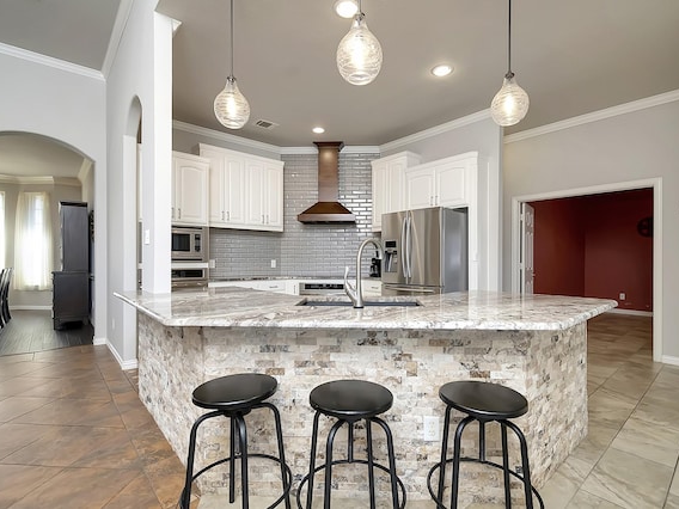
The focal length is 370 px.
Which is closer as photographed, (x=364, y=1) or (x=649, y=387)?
(x=364, y=1)

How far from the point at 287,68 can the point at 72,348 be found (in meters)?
3.94

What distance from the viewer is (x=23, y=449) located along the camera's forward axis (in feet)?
6.91

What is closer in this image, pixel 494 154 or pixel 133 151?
pixel 133 151

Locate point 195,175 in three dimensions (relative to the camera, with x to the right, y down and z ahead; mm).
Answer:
(-1684, -932, 4348)

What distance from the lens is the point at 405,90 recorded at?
12.2 feet

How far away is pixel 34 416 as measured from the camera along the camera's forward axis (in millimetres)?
2529

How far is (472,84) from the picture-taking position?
357cm

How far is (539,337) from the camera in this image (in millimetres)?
1728

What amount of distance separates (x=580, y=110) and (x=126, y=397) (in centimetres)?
536

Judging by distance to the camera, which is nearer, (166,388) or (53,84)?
(166,388)

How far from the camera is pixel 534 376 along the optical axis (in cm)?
169

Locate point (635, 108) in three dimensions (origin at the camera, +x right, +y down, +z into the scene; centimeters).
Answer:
(324, -160, 392)

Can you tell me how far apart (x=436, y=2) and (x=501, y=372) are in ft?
7.76

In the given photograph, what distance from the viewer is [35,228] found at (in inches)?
307

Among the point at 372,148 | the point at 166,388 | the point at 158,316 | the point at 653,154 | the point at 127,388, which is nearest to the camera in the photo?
the point at 158,316

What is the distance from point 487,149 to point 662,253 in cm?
214

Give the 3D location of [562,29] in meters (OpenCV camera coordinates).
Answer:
(1.66, -1.67, 2.68)

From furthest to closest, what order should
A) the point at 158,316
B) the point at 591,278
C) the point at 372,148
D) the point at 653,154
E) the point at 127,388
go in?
the point at 591,278 → the point at 372,148 → the point at 653,154 → the point at 127,388 → the point at 158,316

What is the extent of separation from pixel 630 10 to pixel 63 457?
14.7 ft

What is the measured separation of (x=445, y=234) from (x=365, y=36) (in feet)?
8.48

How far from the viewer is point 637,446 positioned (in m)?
2.12

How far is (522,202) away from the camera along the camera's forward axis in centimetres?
498
